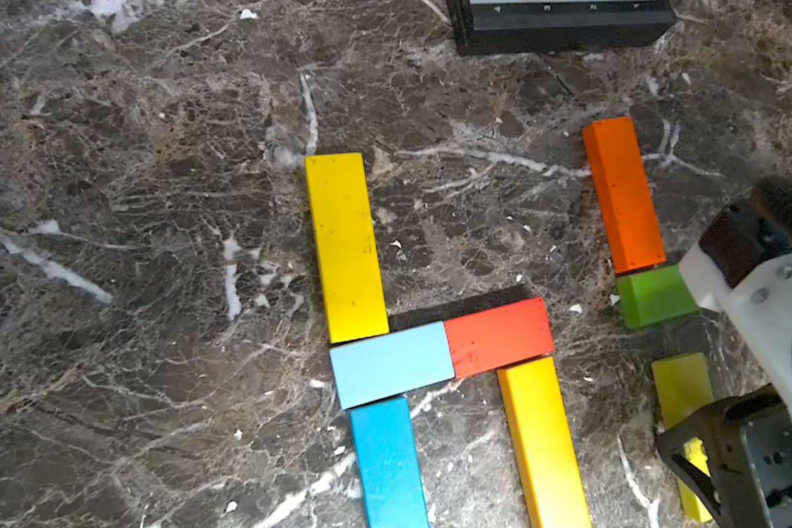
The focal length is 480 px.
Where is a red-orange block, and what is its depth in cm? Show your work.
Pixel: (609, 136)
Opposite edges: (606, 119), (642, 268)
Apparent size = √((642 − 606)² + (268 − 119)²) = 153 px
Real size ≈ 8.9 cm
Distance from the camera = focal length × real size ÷ apparent size = 480 × 8.9 ÷ 153 = 27.9 cm
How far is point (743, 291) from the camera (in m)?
0.210
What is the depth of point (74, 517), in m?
0.210
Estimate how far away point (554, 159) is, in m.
0.299
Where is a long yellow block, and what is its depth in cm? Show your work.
Pixel: (547, 463)
Opposite edges: (517, 459), (573, 445)
Apparent size = √((573 − 517)² + (459 − 445)²) = 58 px
Real size ≈ 3.2 cm
Distance from the camera = focal length × real size ÷ apparent size = 480 × 3.2 ÷ 58 = 26.5 cm
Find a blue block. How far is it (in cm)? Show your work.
Pixel: (382, 425)
Opposite edges: (365, 508), (424, 498)
Apparent size = √((424 − 365)² + (508 − 498)²) = 60 px
Real size ≈ 2.9 cm
Distance from the camera = focal length × real size ÷ apparent size = 480 × 2.9 ÷ 60 = 23.2 cm
